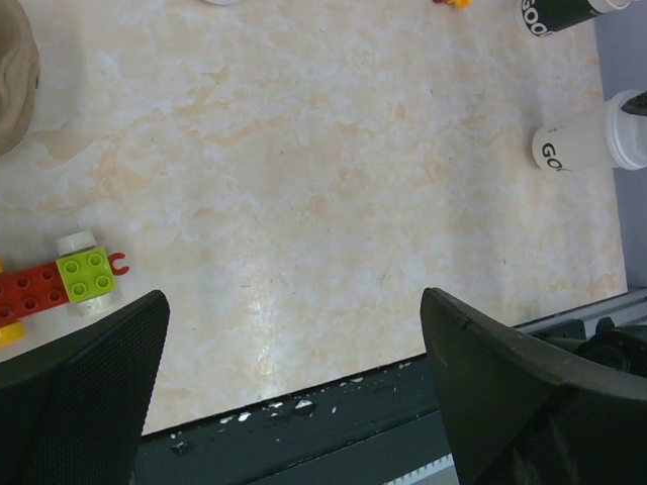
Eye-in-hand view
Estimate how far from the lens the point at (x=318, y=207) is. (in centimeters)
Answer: About 44.4 cm.
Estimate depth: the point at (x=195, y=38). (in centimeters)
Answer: About 38.8 cm.
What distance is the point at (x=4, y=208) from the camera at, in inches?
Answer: About 12.0 in.
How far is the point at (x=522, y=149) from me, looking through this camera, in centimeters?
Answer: About 61.3 cm.
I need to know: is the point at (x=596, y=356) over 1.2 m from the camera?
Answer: No.
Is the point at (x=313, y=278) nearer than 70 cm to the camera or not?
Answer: Yes.
